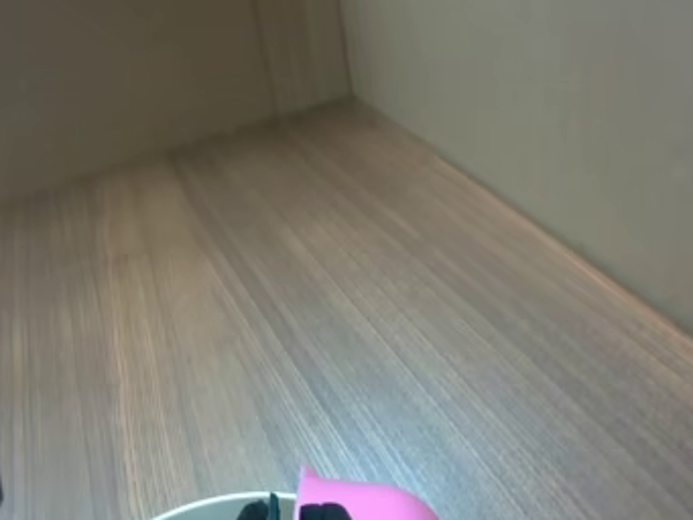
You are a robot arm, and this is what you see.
Operator: Distance between the surface at 509,116 and the surface at 448,356 please
[inches]
Robot: 9.1 in
Operator: From the camera, how far is the surface at 236,478 in inches?
Robot: 15.6 in
Operator: does the camera sit more than 40 in from the surface at 220,218
(Y/N)
Robot: N
Operator: Which one's further back, the surface at 509,116 or the surface at 5,104?
Robot: the surface at 5,104
